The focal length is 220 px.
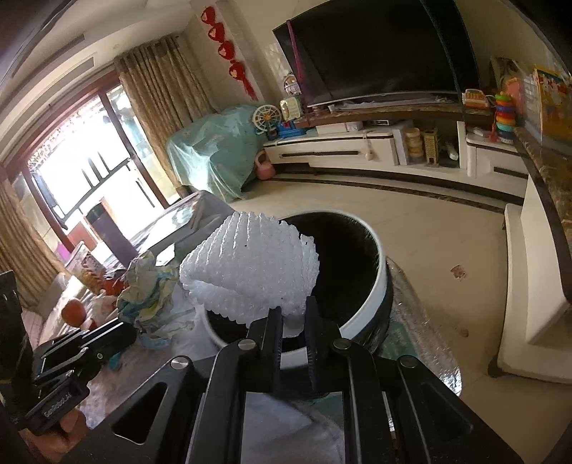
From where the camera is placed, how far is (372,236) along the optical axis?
188 millimetres

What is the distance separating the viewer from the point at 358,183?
46.98 inches

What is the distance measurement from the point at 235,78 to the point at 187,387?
207.7 cm

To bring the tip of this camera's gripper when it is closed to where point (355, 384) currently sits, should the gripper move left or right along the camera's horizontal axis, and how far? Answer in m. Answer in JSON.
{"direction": "right", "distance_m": 0.019}

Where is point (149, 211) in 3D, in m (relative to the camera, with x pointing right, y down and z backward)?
(-2.142, -0.508, -2.826)

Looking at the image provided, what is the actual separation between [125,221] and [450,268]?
3.637 m

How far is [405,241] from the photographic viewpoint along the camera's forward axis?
755 mm

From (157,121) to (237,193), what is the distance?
1281 millimetres

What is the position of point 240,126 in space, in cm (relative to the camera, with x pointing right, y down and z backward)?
(-39.6, -93.6, -152.5)

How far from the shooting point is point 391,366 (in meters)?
0.068

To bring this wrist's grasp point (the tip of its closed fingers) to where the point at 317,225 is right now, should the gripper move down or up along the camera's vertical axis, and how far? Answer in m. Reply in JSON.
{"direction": "up", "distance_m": 0.059}

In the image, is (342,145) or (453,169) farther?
(342,145)

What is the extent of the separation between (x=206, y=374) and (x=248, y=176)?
67.17 inches

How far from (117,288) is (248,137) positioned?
1553mm

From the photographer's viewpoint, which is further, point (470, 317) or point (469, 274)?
point (469, 274)

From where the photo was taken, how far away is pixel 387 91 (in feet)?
2.843

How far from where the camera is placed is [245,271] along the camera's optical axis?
4.60 inches

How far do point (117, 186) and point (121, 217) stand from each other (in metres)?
0.467

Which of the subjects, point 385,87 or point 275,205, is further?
point 275,205

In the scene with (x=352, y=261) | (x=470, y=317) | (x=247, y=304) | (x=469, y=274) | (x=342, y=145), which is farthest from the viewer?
(x=342, y=145)

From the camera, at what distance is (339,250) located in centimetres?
24.9

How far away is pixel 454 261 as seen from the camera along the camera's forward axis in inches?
23.35

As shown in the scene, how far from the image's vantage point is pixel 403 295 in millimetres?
423

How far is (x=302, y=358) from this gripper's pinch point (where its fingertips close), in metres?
0.039

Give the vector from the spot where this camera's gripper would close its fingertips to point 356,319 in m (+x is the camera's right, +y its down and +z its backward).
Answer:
(0.043, 0.014, -0.008)

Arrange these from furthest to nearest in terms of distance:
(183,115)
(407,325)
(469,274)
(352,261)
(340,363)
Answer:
(183,115) > (469,274) > (407,325) > (352,261) > (340,363)

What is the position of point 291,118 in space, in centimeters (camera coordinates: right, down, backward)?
(0.5, -90.3, -139.2)
